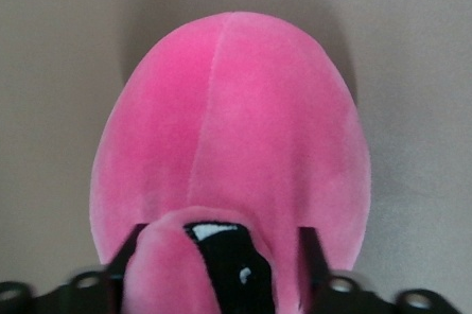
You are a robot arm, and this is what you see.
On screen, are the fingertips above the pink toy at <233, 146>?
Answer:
no
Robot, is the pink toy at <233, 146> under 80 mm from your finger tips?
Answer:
yes
